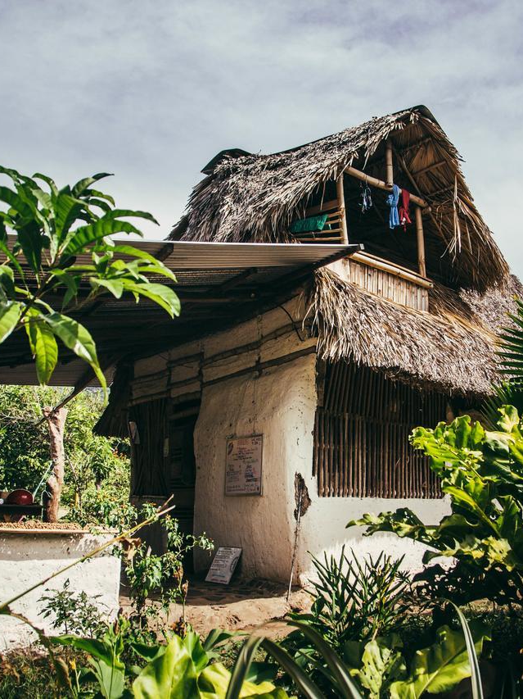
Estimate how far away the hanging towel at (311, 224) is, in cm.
687.5
